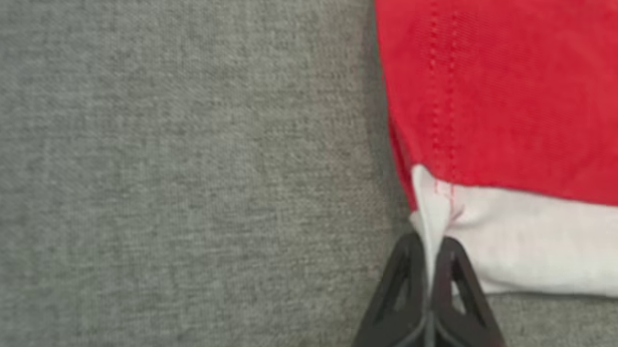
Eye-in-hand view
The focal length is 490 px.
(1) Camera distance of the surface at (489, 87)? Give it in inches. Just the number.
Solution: 4.3
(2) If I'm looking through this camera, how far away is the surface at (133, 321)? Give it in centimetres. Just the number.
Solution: 8.8
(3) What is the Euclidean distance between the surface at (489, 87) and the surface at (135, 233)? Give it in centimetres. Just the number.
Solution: 8.0
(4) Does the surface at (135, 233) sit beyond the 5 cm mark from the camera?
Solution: yes
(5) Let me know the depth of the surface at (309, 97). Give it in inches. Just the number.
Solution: 4.2
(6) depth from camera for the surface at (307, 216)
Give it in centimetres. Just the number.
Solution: 9.6
